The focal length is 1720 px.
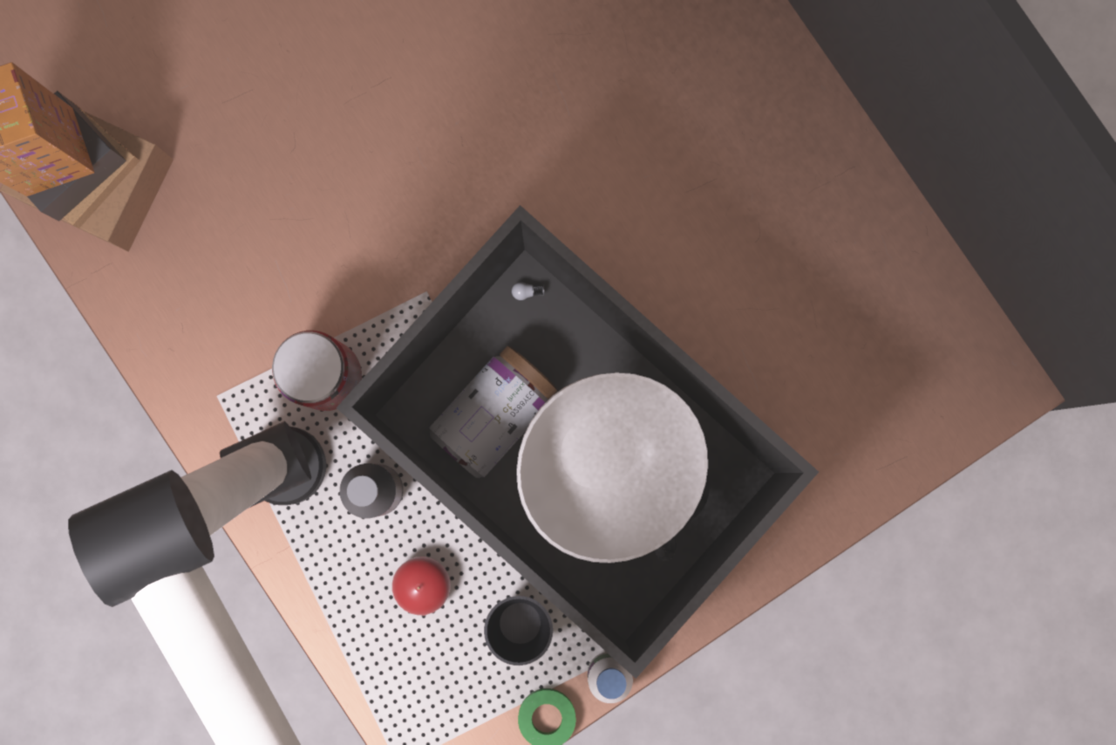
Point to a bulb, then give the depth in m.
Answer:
[526, 290], 1.835 m

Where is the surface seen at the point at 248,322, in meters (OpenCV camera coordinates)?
(-0.334, -0.054, 1.855)

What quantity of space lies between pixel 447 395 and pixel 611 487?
0.804 feet

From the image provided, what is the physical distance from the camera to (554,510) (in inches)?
65.50

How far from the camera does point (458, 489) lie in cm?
183.9

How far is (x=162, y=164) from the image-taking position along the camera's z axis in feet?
6.016

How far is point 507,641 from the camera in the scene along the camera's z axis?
5.971 ft

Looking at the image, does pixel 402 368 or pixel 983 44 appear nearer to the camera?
pixel 983 44

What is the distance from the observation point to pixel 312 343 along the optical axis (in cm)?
170.4

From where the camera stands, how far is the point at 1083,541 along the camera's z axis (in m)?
2.583

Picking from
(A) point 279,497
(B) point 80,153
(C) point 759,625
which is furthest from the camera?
(C) point 759,625

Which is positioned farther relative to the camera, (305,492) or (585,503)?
(305,492)

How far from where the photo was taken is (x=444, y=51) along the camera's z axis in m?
1.873

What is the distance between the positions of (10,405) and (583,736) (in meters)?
0.995

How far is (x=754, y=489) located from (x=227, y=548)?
1031mm

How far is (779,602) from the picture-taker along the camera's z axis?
2577 mm

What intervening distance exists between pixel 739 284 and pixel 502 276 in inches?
10.08

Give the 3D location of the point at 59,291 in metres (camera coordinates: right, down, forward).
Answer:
(-0.753, -0.122, 2.602)
